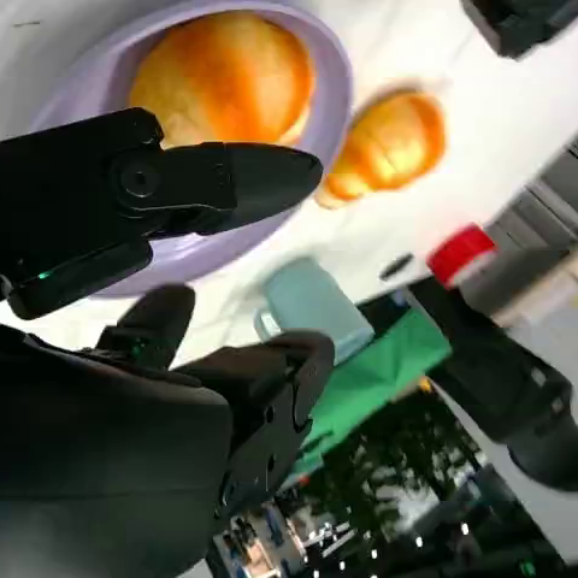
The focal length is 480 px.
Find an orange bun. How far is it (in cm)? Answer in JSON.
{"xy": [226, 77], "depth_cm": 19.2}
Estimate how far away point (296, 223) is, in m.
0.411
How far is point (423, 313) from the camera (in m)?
1.133
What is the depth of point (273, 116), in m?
0.209
